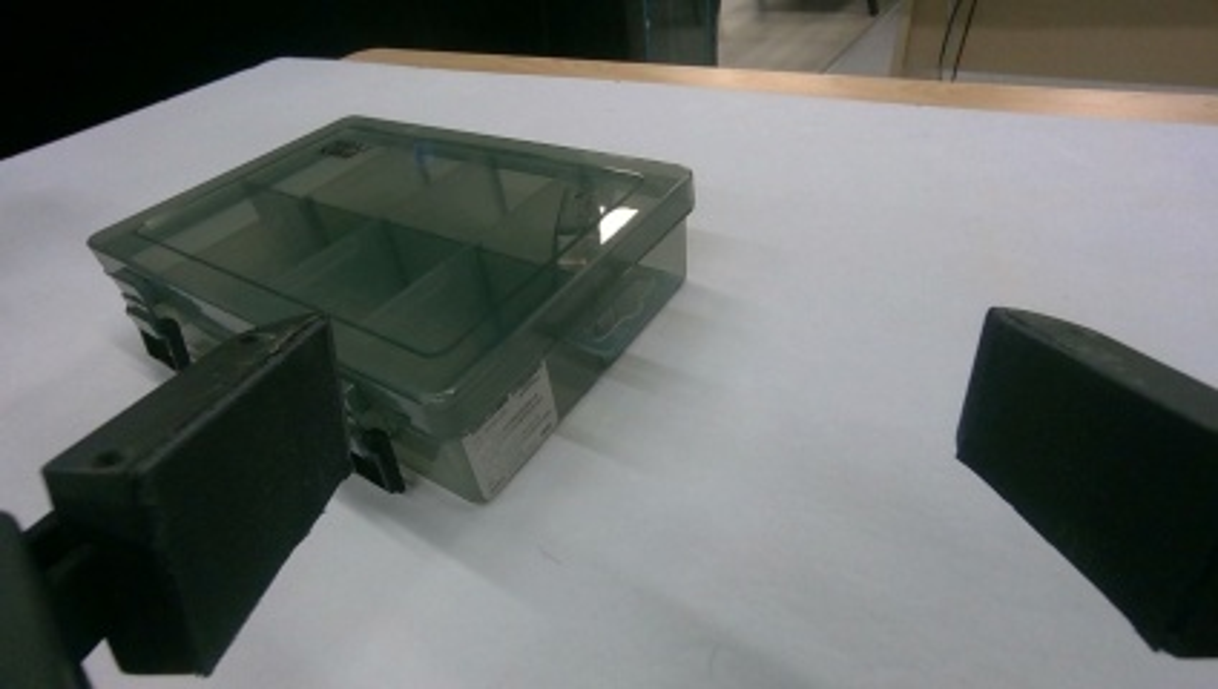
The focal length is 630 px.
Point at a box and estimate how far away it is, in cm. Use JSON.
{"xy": [481, 251], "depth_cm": 20.9}
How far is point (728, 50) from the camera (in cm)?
273.4
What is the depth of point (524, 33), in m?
1.410
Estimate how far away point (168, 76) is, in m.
0.891
